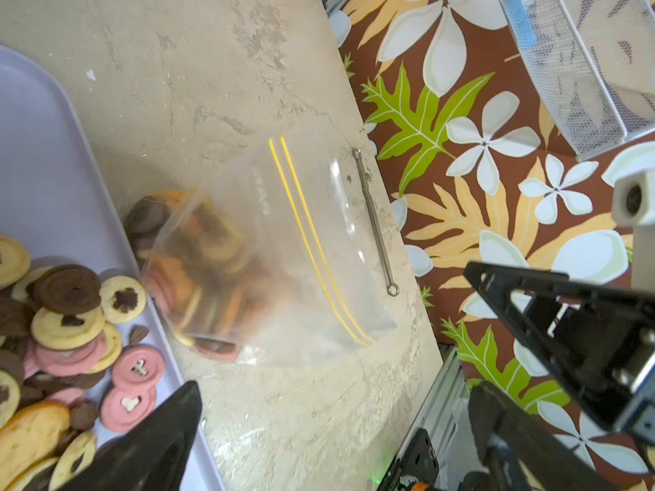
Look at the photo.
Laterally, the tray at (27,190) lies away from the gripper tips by 0.200 metres left.
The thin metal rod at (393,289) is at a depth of 0.469 metres.
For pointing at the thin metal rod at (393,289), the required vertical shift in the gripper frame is down.
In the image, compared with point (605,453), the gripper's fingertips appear higher.
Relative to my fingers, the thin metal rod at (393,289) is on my right.
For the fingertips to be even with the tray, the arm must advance 0.110 metres.
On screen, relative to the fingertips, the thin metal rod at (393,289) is higher.
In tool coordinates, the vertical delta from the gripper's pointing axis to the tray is 0.037 metres up.
